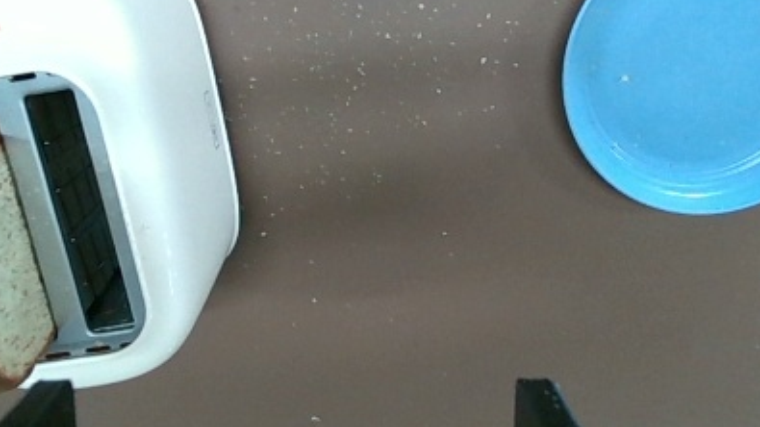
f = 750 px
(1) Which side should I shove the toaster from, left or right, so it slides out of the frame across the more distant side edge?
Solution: left
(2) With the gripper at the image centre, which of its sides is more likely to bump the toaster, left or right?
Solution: left
